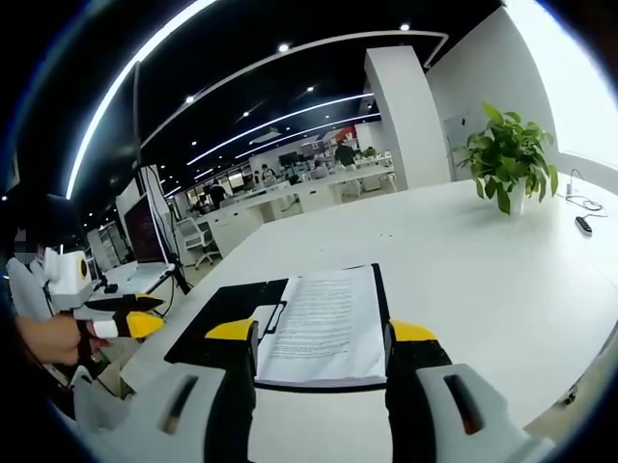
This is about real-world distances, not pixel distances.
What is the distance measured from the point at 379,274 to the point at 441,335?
21.5 cm

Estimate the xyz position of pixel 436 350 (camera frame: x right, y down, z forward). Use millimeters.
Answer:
(49, 47, 63)

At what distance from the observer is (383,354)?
23.6 centimetres

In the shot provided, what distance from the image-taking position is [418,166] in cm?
247.0

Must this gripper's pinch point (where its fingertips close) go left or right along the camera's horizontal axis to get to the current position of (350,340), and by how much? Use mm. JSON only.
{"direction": "right", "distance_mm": 46}

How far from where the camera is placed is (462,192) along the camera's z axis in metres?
0.797

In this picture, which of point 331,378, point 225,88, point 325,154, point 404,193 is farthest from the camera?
point 325,154

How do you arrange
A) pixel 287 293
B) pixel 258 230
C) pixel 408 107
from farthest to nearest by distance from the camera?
pixel 408 107
pixel 258 230
pixel 287 293

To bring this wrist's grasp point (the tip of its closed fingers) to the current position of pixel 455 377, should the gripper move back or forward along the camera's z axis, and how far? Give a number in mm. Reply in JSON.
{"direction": "back", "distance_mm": 82}

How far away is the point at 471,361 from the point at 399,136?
281.5 centimetres

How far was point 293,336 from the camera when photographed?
0.324 metres

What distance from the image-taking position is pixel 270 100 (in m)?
3.844

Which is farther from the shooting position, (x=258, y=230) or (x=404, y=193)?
(x=258, y=230)

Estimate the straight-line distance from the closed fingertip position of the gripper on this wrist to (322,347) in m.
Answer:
0.193

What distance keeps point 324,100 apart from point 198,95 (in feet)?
11.071

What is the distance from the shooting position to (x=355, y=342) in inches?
10.64

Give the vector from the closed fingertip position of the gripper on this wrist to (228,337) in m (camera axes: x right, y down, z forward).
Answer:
(-0.047, -0.012, -0.042)

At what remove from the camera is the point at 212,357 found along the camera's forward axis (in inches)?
2.62

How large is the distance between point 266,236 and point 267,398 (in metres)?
0.838

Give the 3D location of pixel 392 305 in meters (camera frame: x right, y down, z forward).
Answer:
(0.137, 0.126, 0.339)

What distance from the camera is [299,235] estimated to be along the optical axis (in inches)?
33.99

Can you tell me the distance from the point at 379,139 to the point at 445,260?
6543 mm

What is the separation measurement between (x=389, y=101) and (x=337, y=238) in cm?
252.7

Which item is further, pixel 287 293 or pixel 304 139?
pixel 304 139

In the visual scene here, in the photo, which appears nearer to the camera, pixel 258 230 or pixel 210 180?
pixel 258 230

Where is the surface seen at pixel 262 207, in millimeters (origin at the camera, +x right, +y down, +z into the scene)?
(-885, -454, 3189)

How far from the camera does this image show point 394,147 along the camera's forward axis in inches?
103.85
